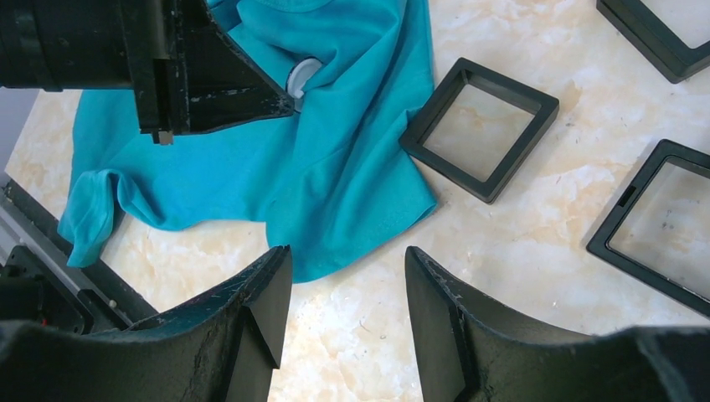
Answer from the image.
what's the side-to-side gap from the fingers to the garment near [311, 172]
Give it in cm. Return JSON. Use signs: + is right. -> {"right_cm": -2.6}
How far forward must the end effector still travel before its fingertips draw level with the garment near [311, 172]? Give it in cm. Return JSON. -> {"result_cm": 10.0}
